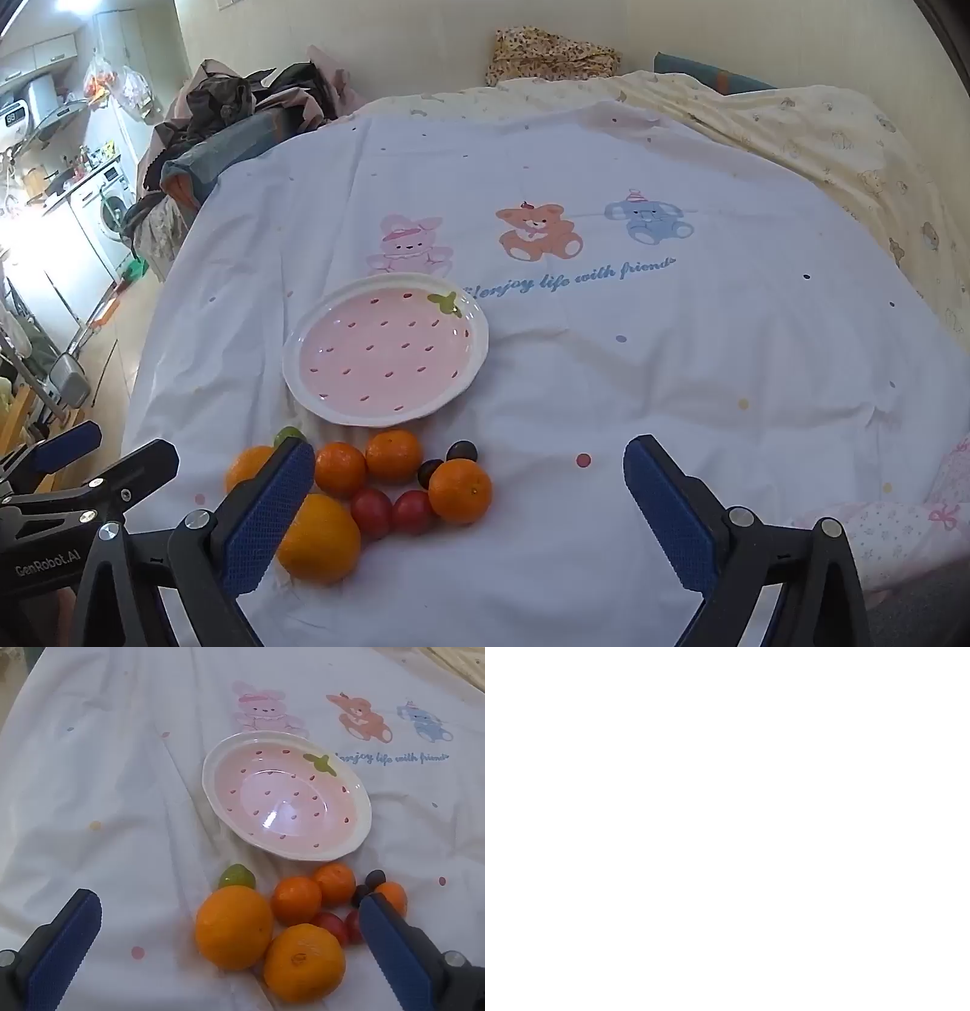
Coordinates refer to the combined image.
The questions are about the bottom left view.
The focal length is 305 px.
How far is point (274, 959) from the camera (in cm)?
19.8
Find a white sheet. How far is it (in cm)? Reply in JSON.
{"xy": [127, 785], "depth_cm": 30.8}
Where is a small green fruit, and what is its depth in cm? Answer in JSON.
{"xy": [237, 877], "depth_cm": 25.0}
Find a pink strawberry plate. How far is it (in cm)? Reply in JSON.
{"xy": [221, 791], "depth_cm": 33.4}
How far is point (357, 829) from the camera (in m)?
0.316
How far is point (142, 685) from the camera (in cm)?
44.7
